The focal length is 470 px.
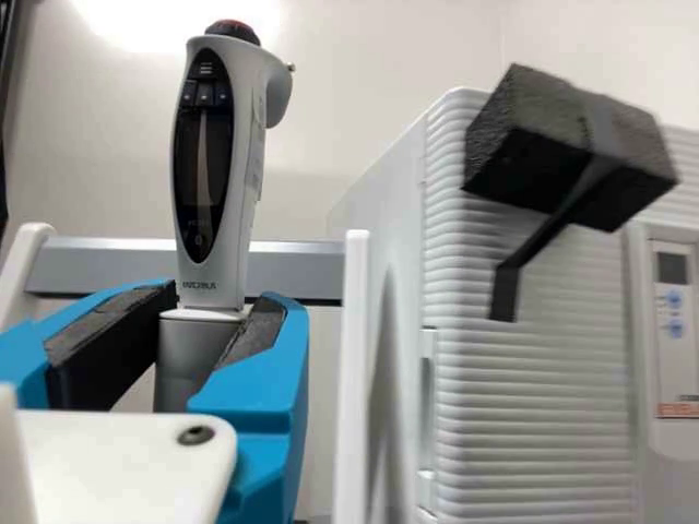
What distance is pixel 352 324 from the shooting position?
34.6 cm

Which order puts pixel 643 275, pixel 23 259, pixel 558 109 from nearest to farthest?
pixel 558 109 → pixel 643 275 → pixel 23 259

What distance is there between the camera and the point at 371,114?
1143mm

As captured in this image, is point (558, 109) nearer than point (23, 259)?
Yes

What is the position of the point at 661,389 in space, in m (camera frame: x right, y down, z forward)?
(0.200, 0.081, 0.310)

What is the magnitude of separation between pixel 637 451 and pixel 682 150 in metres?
0.211

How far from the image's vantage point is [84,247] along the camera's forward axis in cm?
38.6

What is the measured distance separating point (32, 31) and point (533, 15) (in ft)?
3.921

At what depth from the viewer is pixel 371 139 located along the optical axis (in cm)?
112.9

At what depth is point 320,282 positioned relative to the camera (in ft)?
1.207

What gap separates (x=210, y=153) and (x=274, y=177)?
3.245ft

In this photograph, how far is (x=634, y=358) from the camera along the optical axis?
309 mm

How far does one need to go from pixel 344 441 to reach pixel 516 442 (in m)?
0.106

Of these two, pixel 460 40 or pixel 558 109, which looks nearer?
pixel 558 109

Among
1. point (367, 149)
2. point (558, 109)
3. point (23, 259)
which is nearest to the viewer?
point (558, 109)

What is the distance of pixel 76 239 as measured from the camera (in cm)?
39.3

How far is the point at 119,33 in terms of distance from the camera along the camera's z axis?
1139mm

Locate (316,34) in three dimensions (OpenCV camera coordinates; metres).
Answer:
(-0.081, -0.566, 1.187)

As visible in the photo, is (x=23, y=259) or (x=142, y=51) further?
(x=142, y=51)

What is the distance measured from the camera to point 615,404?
30.0 centimetres

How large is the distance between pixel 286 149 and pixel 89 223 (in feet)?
1.545

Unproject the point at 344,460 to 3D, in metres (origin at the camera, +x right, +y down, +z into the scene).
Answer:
(-0.003, 0.127, 0.308)

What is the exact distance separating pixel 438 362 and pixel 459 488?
71 mm
